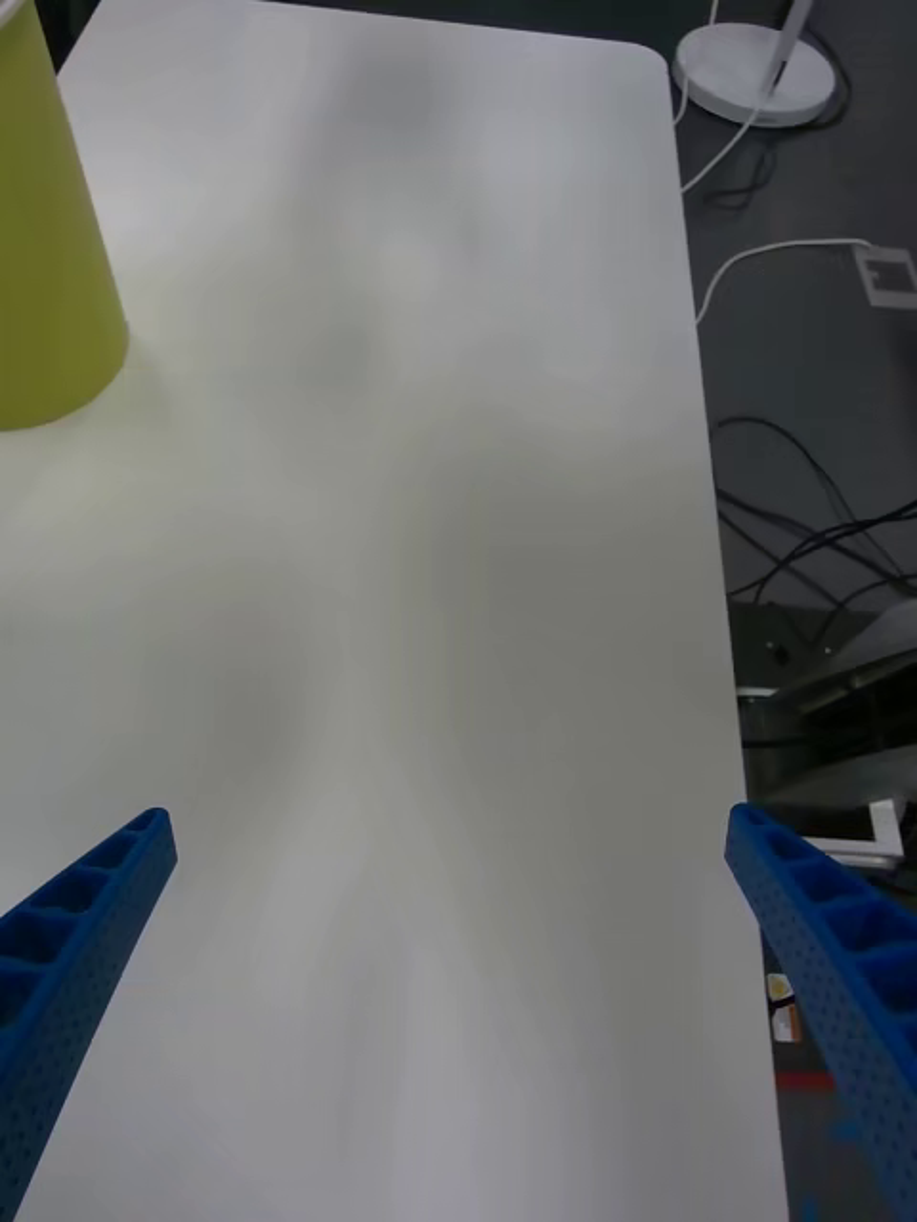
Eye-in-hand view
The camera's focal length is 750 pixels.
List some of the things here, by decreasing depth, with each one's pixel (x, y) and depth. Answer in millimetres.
1. white lamp base: [723, 67]; 2088 mm
2. black cable: [736, 197]; 1903 mm
3. black cable: [833, 493]; 1478 mm
4. black cable: [793, 526]; 1435 mm
5. yellow-green cup: [63, 329]; 480 mm

